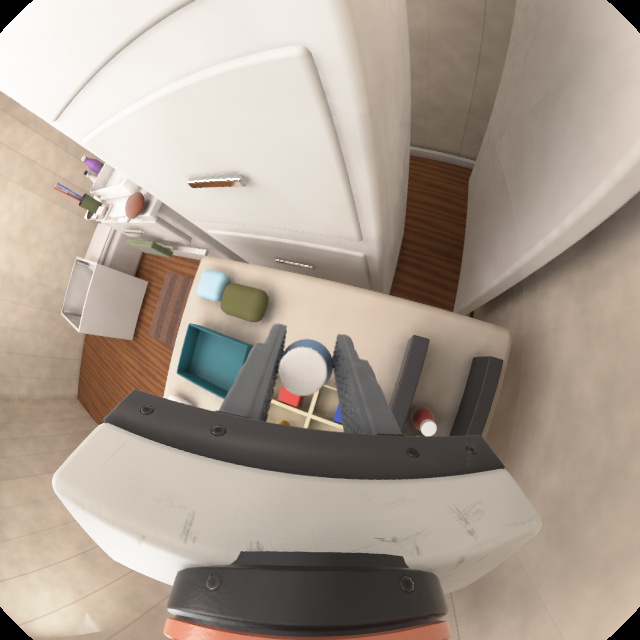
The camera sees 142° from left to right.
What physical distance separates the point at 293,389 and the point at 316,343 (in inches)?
2.53

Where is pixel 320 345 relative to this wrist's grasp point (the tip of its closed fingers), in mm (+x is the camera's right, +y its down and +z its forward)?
(8, 0, -15)

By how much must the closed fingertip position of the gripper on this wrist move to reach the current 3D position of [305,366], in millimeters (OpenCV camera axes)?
(0, 5, -74)

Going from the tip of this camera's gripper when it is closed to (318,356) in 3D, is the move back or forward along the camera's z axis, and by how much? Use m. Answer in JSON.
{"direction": "back", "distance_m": 0.073}

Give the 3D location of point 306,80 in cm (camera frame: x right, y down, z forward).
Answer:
(-1.3, -22.6, 17.0)

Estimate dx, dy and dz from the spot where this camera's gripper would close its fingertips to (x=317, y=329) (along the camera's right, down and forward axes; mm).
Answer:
(3, 1, 328)

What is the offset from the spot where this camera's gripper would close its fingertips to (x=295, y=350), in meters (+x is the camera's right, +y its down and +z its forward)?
(-0.005, -0.003, -0.073)

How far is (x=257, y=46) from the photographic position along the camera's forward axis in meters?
0.136

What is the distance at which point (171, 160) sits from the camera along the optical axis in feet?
1.153

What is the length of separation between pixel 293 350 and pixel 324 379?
0.87 inches

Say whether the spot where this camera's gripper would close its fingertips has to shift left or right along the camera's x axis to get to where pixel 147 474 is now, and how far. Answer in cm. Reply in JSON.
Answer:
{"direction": "left", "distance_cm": 3.1}

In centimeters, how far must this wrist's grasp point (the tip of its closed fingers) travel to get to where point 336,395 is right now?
32.6

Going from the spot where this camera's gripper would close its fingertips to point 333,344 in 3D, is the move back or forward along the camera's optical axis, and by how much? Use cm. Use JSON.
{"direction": "forward", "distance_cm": 31.5}

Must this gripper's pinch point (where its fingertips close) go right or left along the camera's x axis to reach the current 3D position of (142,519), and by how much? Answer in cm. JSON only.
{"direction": "left", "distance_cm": 2.7}

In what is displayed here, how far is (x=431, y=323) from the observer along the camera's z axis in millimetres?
480

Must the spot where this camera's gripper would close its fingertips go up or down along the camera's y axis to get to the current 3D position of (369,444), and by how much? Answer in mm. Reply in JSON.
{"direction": "down", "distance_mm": 19}

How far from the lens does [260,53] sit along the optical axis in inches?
5.65

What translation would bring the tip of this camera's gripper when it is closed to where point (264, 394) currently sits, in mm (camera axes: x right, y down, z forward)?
(-16, 13, -101)

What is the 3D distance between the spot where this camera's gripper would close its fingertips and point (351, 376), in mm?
74

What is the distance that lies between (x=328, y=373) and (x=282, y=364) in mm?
56
